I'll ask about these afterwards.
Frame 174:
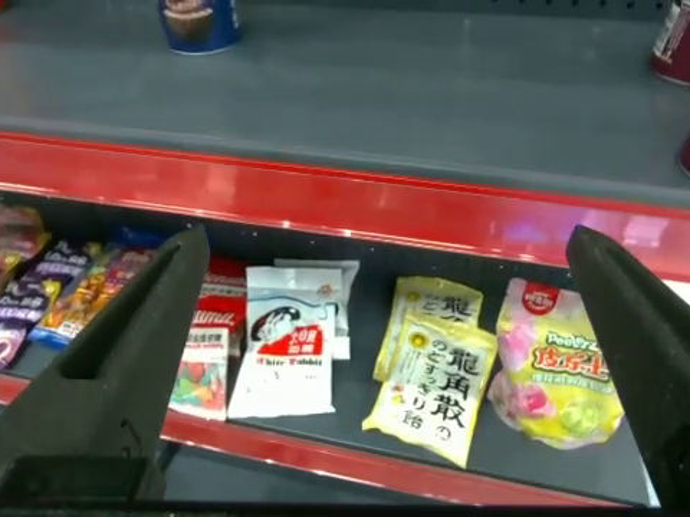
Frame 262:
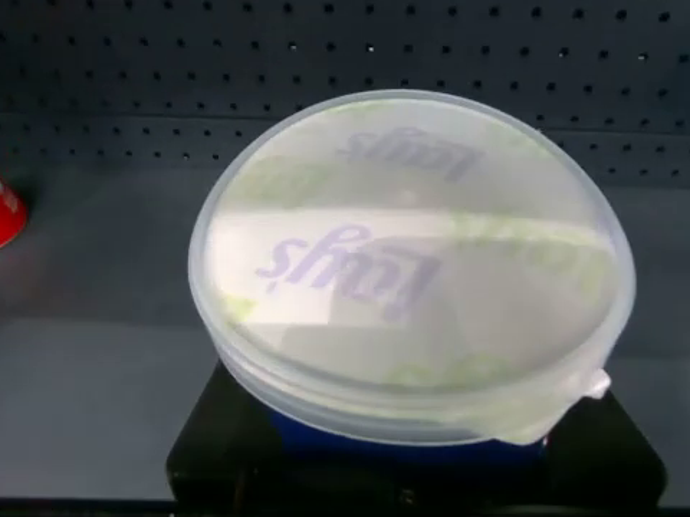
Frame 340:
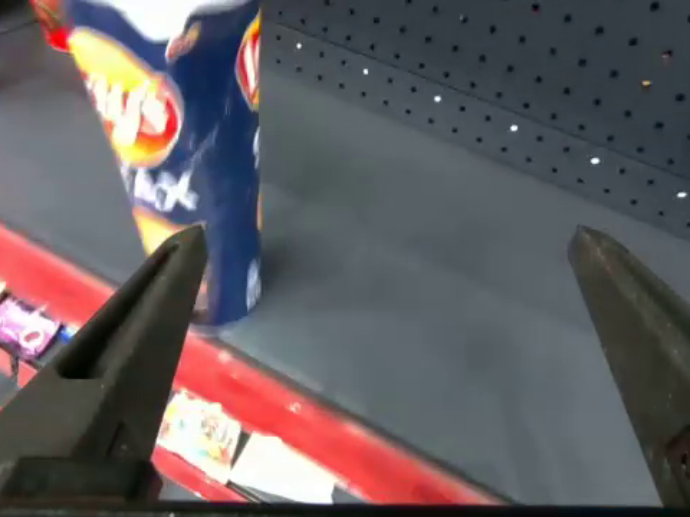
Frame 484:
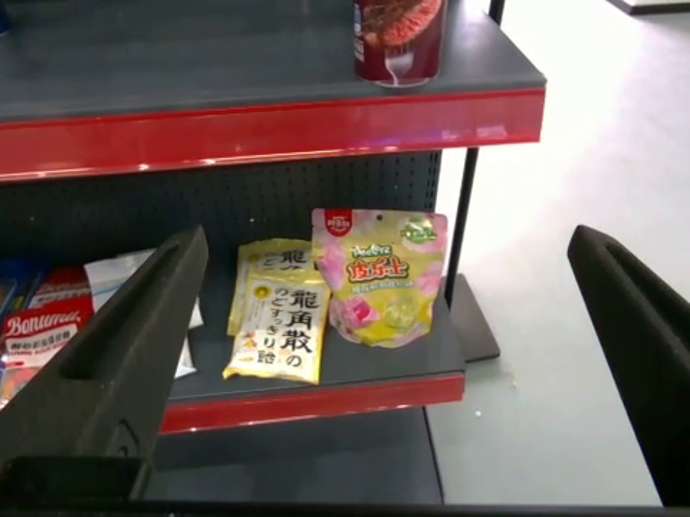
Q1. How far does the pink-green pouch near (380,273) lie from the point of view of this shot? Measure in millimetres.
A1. 625mm

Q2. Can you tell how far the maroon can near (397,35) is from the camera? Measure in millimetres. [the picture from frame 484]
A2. 320mm

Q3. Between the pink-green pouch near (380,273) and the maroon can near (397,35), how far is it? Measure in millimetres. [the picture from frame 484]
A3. 350mm

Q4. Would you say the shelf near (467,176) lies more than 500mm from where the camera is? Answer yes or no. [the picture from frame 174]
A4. no

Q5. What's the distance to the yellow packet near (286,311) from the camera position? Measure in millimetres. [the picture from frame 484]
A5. 713mm

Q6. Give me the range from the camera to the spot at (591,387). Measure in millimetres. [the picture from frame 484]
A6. 1264mm

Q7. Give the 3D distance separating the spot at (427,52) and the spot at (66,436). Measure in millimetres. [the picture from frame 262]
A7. 321mm

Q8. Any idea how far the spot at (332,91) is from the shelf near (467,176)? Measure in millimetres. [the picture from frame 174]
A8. 145mm

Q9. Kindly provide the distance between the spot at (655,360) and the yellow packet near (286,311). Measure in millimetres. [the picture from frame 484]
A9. 644mm

